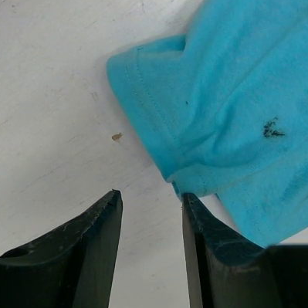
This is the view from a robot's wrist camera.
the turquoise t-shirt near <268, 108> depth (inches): 6.6
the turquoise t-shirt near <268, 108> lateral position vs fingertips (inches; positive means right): +2.5
